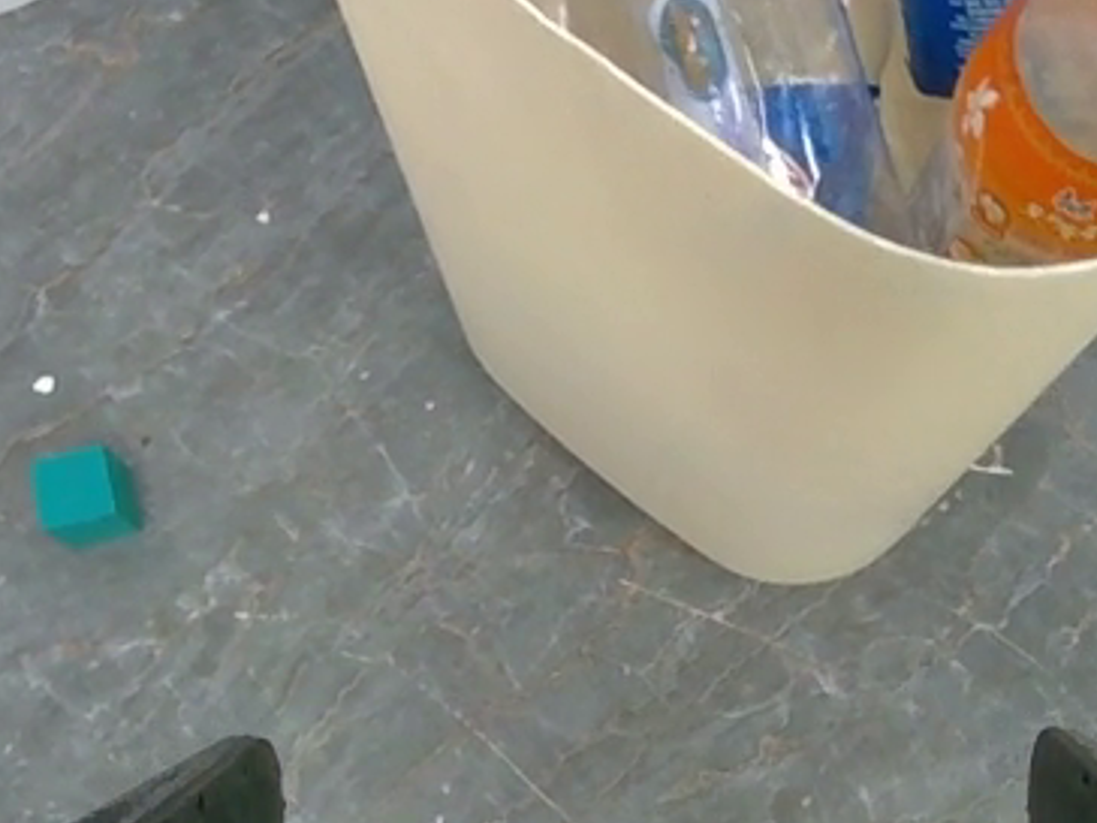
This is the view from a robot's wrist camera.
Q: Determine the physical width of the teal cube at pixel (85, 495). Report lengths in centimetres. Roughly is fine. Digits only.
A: 3
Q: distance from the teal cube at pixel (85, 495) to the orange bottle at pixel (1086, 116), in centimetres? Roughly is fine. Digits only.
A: 32
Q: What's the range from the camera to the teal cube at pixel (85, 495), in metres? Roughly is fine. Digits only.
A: 0.42
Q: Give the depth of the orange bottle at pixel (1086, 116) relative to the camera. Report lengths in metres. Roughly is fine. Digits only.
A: 0.29
